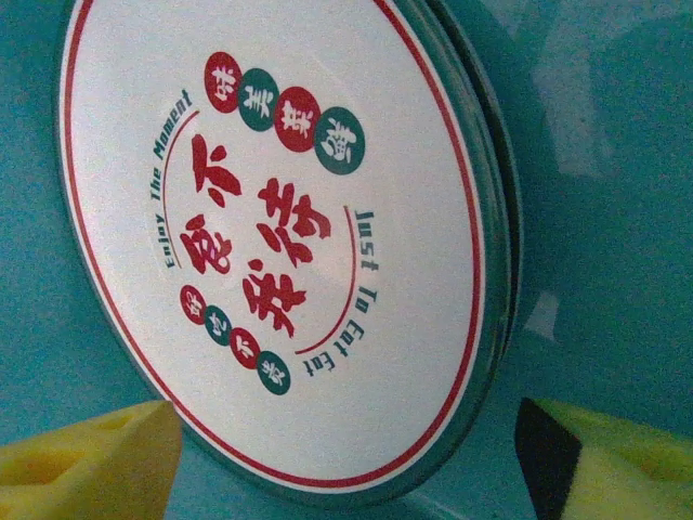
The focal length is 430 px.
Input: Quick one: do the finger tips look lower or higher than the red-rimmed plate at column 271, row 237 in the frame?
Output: In the frame, the finger tips appear lower than the red-rimmed plate at column 271, row 237.
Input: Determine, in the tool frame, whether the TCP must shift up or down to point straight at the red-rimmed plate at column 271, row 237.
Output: Move up.
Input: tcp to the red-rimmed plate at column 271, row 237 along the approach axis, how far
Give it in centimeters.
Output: 5.3 centimeters or so.
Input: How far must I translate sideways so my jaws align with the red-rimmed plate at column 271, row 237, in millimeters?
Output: Should be 23 millimeters left.
